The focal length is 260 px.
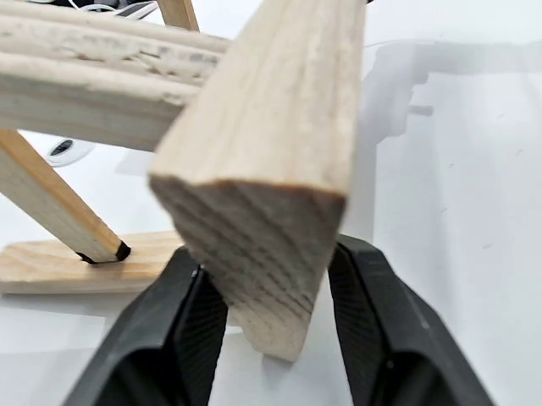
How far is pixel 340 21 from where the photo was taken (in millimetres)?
62

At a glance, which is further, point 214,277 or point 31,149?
point 31,149

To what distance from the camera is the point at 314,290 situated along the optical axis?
0.206 ft

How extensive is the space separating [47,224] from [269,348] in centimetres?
12.4

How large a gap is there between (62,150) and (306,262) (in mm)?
365

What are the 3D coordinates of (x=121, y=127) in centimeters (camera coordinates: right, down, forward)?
(-3.9, -2.4, 6.5)

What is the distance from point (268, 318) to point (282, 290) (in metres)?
0.021

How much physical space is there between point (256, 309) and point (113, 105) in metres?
0.065

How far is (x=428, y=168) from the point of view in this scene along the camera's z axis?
19.5cm

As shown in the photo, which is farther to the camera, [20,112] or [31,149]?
[31,149]

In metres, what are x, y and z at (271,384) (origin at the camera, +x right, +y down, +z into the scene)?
(-0.002, 0.076, 0.120)

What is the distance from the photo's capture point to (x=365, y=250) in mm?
71

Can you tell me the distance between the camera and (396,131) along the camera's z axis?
229mm

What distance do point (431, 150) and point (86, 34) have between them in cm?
22.5

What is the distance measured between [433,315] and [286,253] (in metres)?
0.037

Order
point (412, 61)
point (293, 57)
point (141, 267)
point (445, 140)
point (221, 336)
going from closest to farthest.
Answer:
point (293, 57), point (221, 336), point (141, 267), point (445, 140), point (412, 61)

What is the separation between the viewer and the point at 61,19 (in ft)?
0.214

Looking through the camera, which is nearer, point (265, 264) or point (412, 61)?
point (265, 264)

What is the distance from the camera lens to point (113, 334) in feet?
0.185

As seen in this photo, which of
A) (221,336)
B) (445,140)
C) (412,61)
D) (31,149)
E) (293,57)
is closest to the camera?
(293,57)

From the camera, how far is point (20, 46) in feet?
0.198

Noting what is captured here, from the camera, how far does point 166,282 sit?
0.201ft

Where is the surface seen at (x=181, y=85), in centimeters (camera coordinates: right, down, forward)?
(-2.3, -3.3, 6.2)
